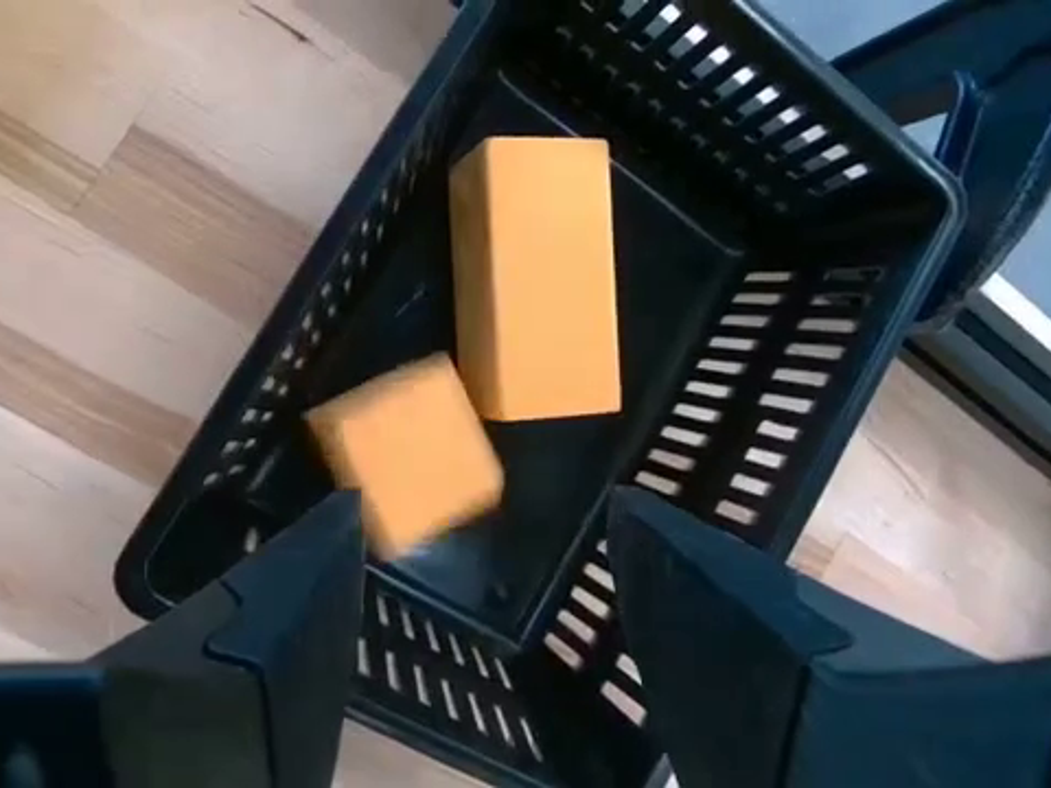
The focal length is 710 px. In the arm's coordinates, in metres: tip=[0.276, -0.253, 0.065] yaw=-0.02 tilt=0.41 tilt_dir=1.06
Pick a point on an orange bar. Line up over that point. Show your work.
Orange bar: at (535, 276)
Going straight down, the gripper lands at: (434, 481)
Error right in the image ≈ 0.020 m
Error up in the image ≈ 0.044 m
Image right, in the arm's axes = (cos(yaw), sin(yaw)) = (cos(-0.02), sin(-0.02)) = (1.000, -0.020)
Image up, in the arm's axes = (-sin(yaw), cos(yaw)) = (0.020, 1.000)
Move = error right * image right + error up * image up = 0.020 * (1.000, -0.020) + 0.044 * (0.020, 1.000) = (0.021, 0.044) m
New position = tip + move = (0.276, -0.253) + (0.021, 0.044) = (0.297, -0.209) m
Length of the move = sqrt(0.021^2 + 0.044^2) = 0.049 m
Lined up before moving (within 0.02 m)? 0.049 >= 0.02, so no
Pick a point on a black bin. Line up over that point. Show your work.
Black bin: at (743, 375)
Going straight down, the gripper lands at: (434, 481)
Error right in the image ≈ 0.080 m
Error up in the image ≈ 0.025 m
Image right, in the arm's axes = (cos(yaw), sin(yaw)) = (cos(-0.02), sin(-0.02)) = (1.000, -0.020)
Image up, in the arm's axes = (-sin(yaw), cos(yaw)) = (0.020, 1.000)
Move = error right * image right + error up * image up = 0.080 * (1.000, -0.020) + 0.025 * (0.020, 1.000) = (0.081, 0.023) m
New position = tip + move = (0.276, -0.253) + (0.081, 0.023) = (0.357, -0.230) m
Length of the move = sqrt(0.081^2 + 0.023^2) = 0.084 m
Lined up before moving (within 0.02 m)? 0.084 >= 0.02, so no
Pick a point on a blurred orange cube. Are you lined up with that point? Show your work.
Blurred orange cube: at (412, 447)
Going straight down, the gripper lands at: (434, 481)
Error right in the image ≈ -0.005 m
Error up in the image ≈ 0.008 m
Image right, in the arm's axes = (cos(yaw), sin(yaw)) = (cos(-0.02), sin(-0.02)) = (1.000, -0.020)
Image up, in the arm's axes = (-sin(yaw), cos(yaw)) = (0.020, 1.000)
Move = error right * image right + error up * image up = -0.005 * (1.000, -0.020) + 0.008 * (0.020, 1.000) = (-0.005, 0.008) m
New position = tip + move = (0.276, -0.253) + (-0.005, 0.008) = (0.271, -0.245) m
Length of the move = sqrt((-0.005)^2 + 0.008^2) = 0.009 m
Lined up (within 0.02 m)? 0.009 < 0.02, so yes
